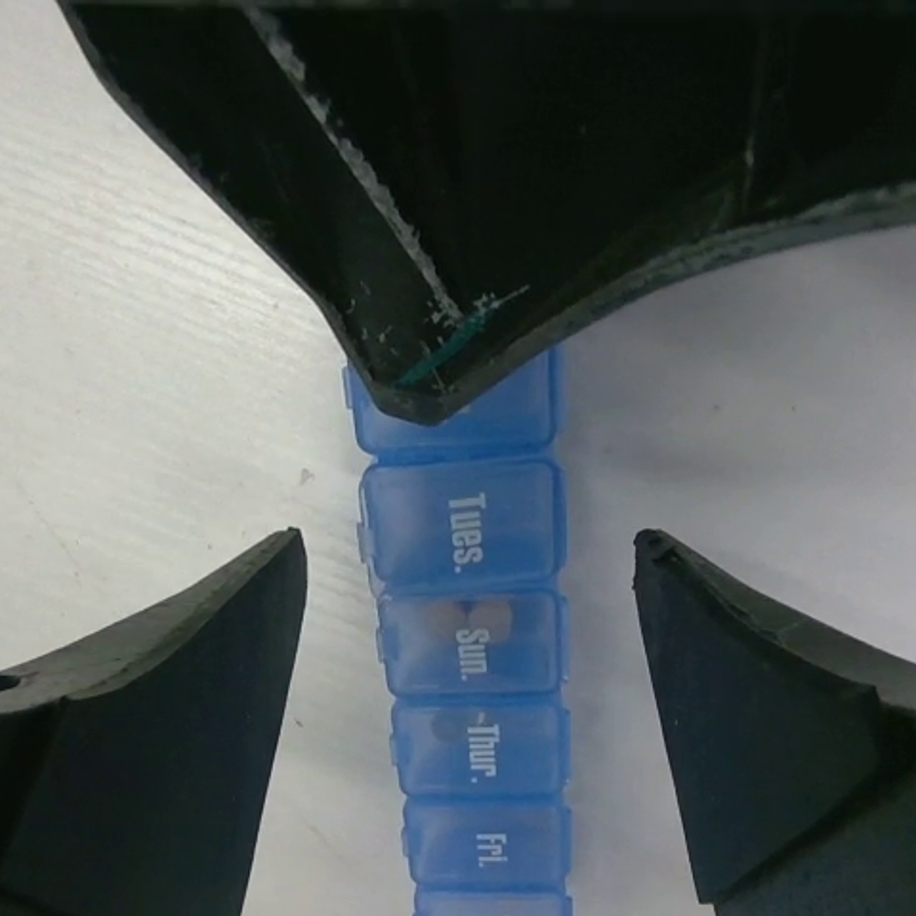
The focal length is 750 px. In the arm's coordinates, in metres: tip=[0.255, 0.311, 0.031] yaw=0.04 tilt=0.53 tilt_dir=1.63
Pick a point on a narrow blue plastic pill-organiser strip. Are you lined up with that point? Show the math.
Narrow blue plastic pill-organiser strip: at (464, 520)
Where the gripper would land: (469, 544)
Error right in the picture ≈ -0.001 m
Error up in the picture ≈ 0.006 m
Picture right, in the arm's axes = (cos(yaw), sin(yaw)) = (cos(0.04), sin(0.04)) = (0.999, 0.040)
Picture up, in the arm's axes = (-sin(yaw), cos(yaw)) = (-0.040, 0.999)
Move = error right × picture right + error up × picture up = -0.001 × (0.999, 0.040) + 0.006 × (-0.040, 0.999) = (-0.001, 0.006) m
Goal = tip + move = (0.255, 0.311) + (-0.001, 0.006) = (0.254, 0.317) m
Length of the move = √((-0.001)² + 0.006²) = 0.006 m
Lined up (within 0.02 m)? 0.006 < 0.02, so yes
